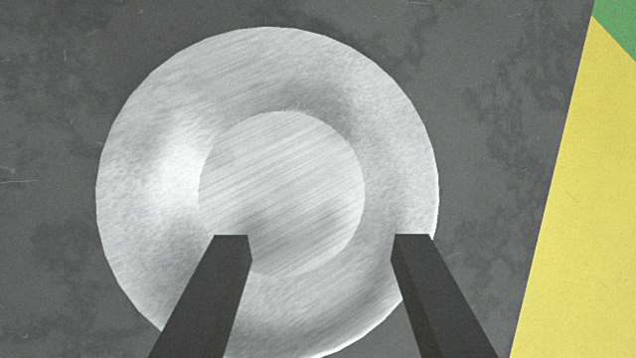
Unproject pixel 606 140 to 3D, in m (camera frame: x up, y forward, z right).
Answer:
(0.029, 0.185, 0.217)

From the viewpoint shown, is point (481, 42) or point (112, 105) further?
point (481, 42)

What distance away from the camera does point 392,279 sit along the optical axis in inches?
5.24

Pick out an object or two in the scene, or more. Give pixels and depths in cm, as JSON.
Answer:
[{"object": "plate", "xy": [270, 176], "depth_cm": 13.6}]

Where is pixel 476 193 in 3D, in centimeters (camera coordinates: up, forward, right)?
(-1.0, 16.4, 10.6)

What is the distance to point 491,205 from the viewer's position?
0.166 metres

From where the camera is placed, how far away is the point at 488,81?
6.55 inches

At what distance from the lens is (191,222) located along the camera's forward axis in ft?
0.415

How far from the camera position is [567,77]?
0.586 ft

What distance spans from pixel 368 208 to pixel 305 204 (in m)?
0.037

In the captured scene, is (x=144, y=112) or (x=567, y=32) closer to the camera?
(x=144, y=112)

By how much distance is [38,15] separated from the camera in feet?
0.396

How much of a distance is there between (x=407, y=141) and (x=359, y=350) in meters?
0.127

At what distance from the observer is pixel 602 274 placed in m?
0.183

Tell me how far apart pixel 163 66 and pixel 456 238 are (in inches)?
7.49

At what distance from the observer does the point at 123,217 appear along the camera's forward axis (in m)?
0.110

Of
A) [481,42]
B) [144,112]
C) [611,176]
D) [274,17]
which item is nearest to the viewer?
[144,112]

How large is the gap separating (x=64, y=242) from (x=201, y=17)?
0.135m
